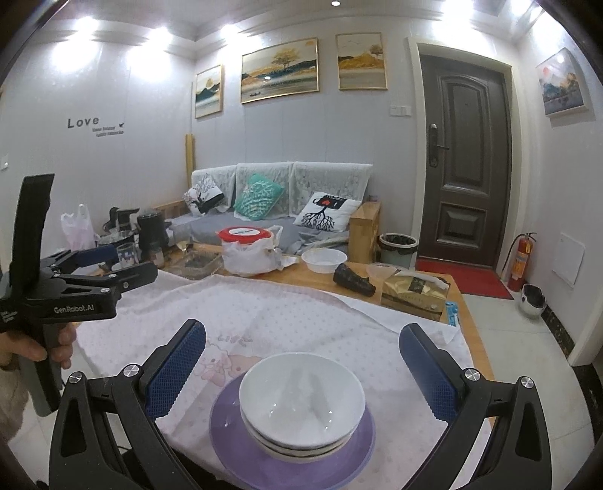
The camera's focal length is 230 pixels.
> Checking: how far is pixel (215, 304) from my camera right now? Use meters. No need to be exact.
~0.53 meters
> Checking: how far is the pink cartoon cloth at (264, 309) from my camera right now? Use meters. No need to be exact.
~0.52 meters
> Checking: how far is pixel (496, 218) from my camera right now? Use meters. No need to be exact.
~1.54 meters
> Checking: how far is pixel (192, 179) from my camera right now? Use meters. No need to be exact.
~2.20 meters
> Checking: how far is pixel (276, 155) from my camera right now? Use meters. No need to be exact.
~1.94 meters
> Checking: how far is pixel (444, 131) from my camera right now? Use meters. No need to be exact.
~1.49 meters
